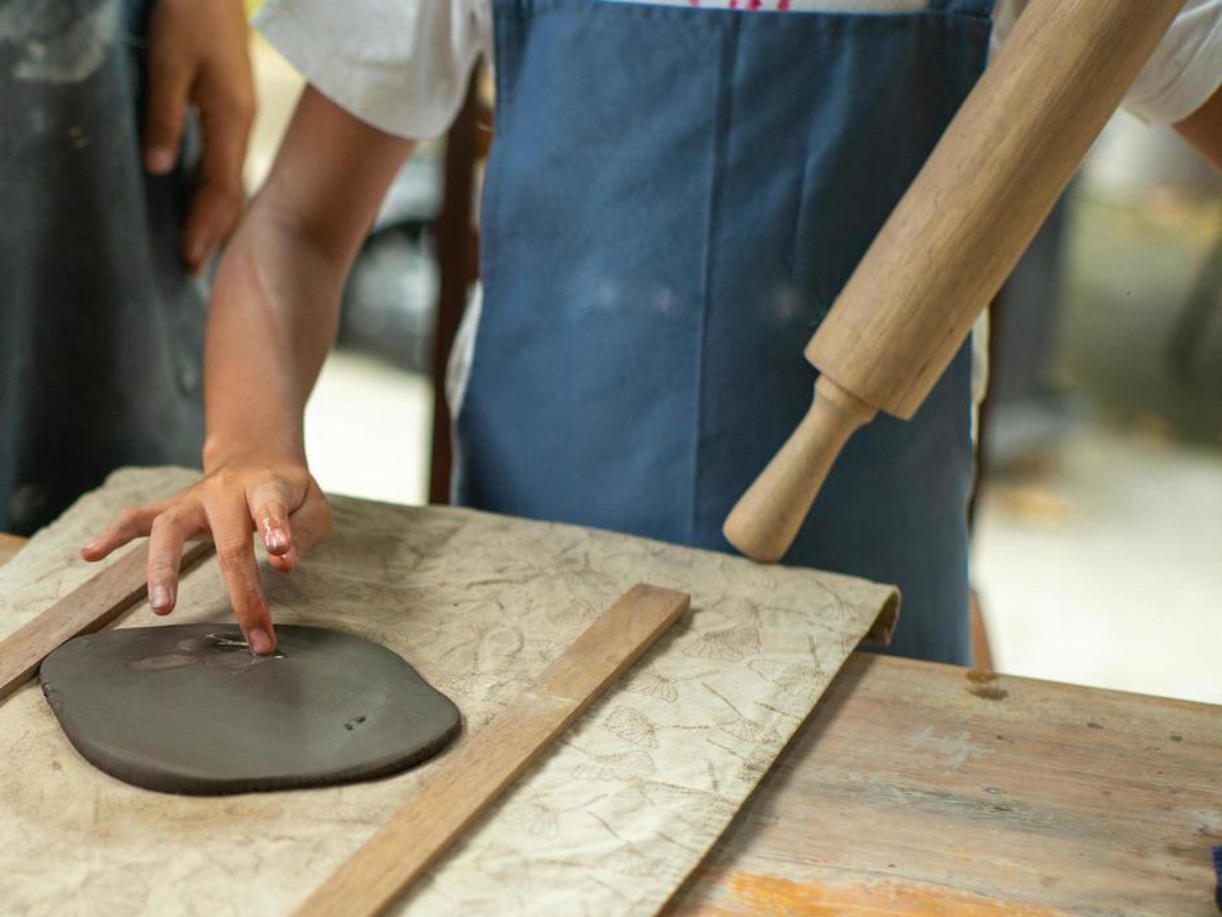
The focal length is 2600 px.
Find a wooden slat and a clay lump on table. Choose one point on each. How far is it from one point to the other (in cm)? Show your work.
Wooden slat: pixel (477, 774), depth ≈ 123.8 cm
Clay lump on table: pixel (242, 706), depth ≈ 129.7 cm
Gap across the image ≈ 11.6 cm
Depth gap = 129.7 - 123.8 = 5.9 cm
Distance = sqrt(gap across the image^2 + depth gap^2) = sqrt(11.6^2 + 5.9^2) = 13.0 cm
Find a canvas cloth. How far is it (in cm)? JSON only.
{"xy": [221, 874], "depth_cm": 118.1}
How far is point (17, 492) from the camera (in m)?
1.834
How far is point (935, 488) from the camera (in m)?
1.603
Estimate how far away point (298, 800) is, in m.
1.232
